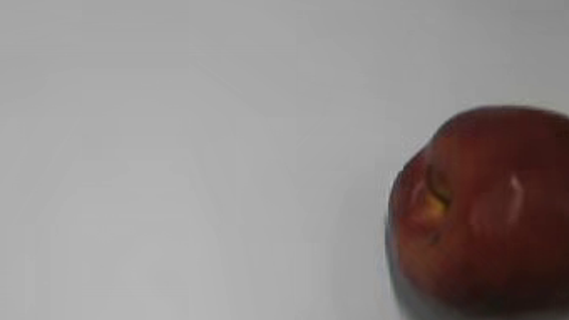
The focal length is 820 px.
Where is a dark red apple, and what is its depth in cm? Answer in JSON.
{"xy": [521, 210], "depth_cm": 25.7}
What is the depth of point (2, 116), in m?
0.342
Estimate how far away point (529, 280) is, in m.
0.256
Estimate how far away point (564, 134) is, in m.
0.260
